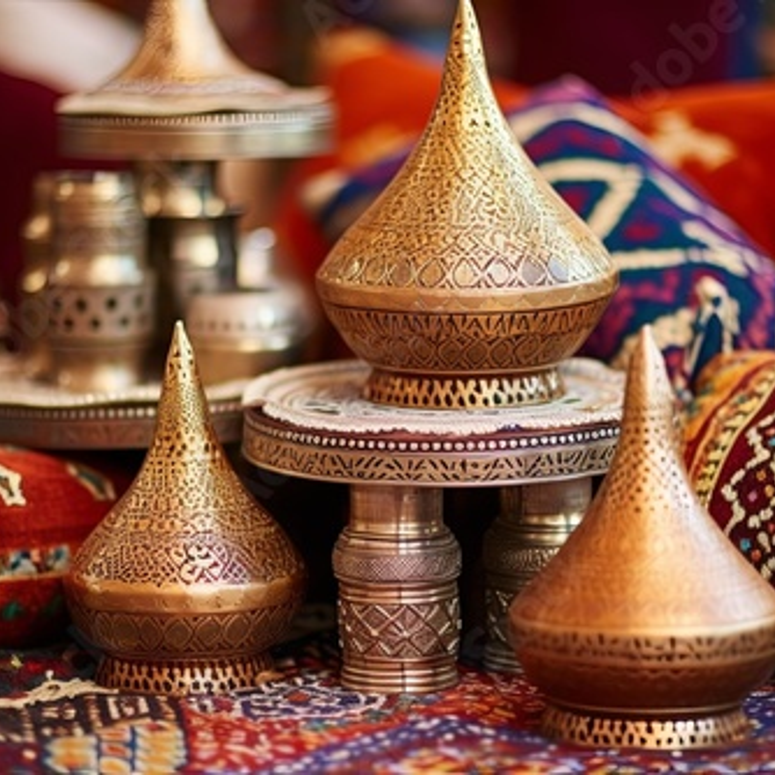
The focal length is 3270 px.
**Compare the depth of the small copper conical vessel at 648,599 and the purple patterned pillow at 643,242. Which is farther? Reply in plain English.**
The purple patterned pillow lies farther out.

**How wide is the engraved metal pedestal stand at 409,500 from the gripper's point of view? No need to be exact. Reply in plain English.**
0.2 m wide.

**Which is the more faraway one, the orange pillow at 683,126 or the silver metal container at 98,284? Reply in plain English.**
The orange pillow is further away.

